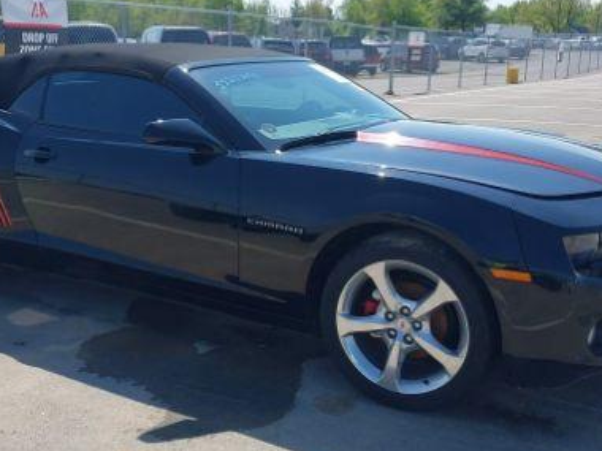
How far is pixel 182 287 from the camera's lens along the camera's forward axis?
13.7ft

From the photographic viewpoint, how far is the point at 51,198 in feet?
14.9

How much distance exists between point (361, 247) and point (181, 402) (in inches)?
40.4

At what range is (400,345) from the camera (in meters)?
3.60

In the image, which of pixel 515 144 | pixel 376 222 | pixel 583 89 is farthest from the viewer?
pixel 583 89

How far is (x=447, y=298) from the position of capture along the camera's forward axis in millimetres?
3455

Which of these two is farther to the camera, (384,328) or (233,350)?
(233,350)

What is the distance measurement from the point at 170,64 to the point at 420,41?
2295cm

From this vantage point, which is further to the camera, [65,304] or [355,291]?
[65,304]

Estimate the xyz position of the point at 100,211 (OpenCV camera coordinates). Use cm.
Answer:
(-103, -7, 437)

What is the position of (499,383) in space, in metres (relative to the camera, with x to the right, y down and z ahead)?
(0.91, 0.72, 3.91)

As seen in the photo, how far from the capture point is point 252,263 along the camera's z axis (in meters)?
3.91

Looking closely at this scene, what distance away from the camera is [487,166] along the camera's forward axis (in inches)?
146

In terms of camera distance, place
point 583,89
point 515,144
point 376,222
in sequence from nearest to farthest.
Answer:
point 376,222 → point 515,144 → point 583,89

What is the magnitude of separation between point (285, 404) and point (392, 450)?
579 mm

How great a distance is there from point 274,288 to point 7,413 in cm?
126

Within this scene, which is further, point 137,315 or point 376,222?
point 137,315

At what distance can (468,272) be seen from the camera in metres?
3.42

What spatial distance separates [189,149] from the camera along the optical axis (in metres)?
4.08

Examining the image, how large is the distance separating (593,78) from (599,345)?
36.8 meters

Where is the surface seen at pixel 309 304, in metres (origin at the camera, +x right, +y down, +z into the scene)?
(0.04, 0.36, 3.85)

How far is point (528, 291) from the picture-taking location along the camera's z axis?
3286 mm

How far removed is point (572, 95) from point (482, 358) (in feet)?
75.0
